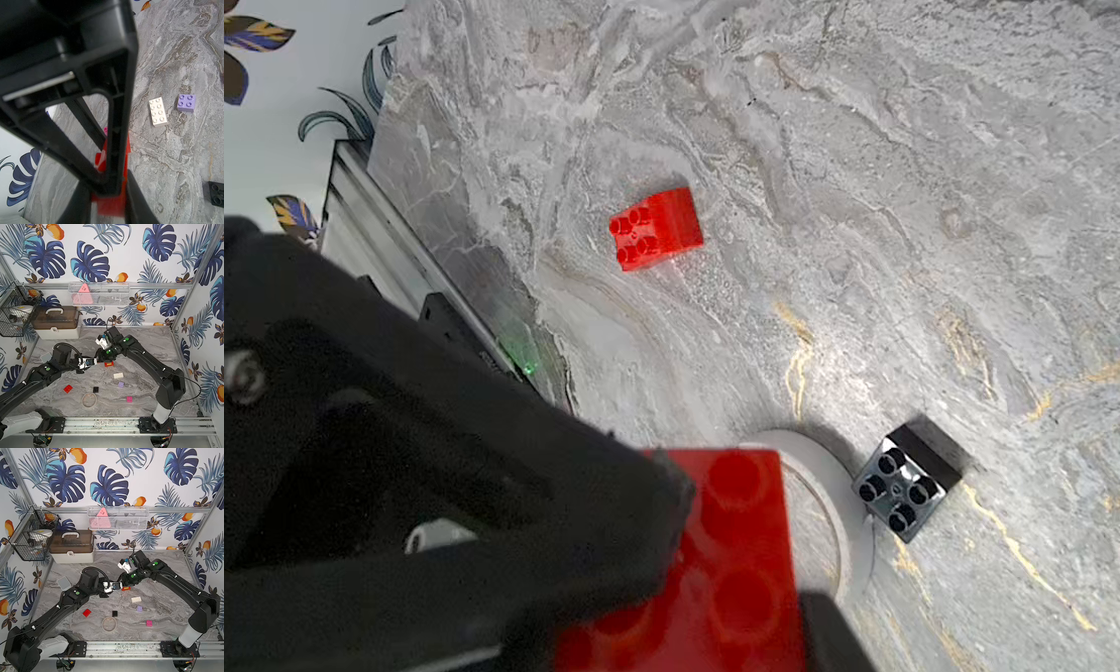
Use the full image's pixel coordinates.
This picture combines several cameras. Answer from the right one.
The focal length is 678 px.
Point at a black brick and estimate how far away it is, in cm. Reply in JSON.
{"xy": [906, 485], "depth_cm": 28.1}
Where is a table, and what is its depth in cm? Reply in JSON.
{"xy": [1005, 130], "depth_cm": 27.1}
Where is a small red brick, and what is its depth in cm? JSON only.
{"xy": [654, 228], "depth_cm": 37.2}
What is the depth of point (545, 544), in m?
0.081
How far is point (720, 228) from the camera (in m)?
0.364
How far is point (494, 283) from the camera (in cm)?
49.9
